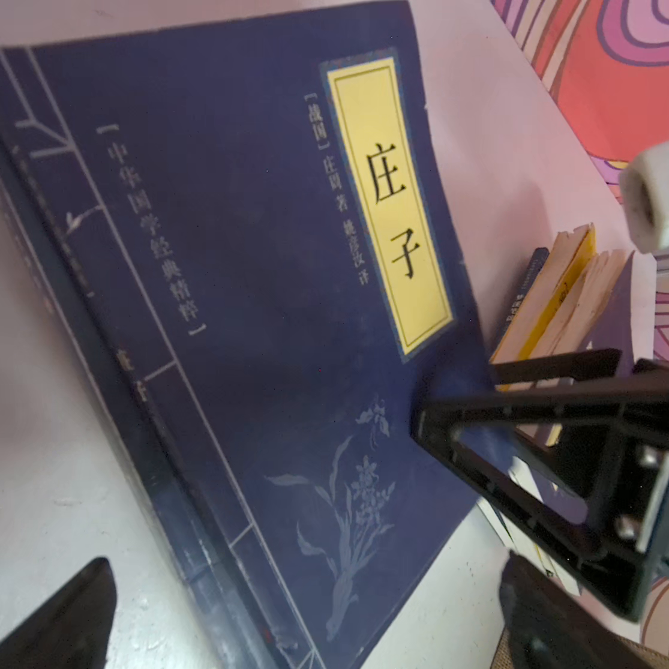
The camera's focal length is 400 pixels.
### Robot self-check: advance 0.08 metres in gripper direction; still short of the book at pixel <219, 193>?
no

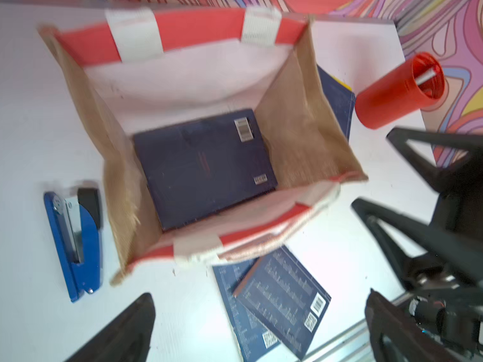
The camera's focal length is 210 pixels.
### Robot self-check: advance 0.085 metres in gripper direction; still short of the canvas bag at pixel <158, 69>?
yes

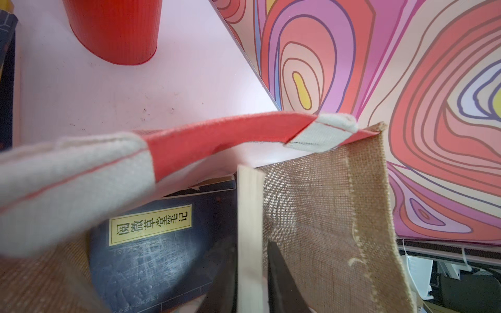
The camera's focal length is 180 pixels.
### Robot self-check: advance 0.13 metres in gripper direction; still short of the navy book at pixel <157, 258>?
no

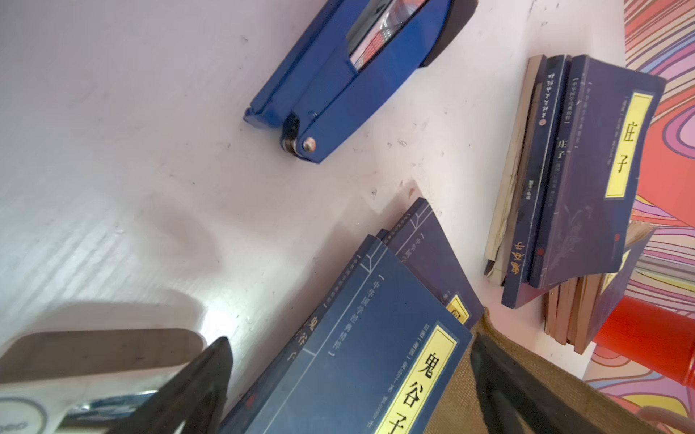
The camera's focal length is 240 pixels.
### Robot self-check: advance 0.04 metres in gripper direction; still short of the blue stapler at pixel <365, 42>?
yes

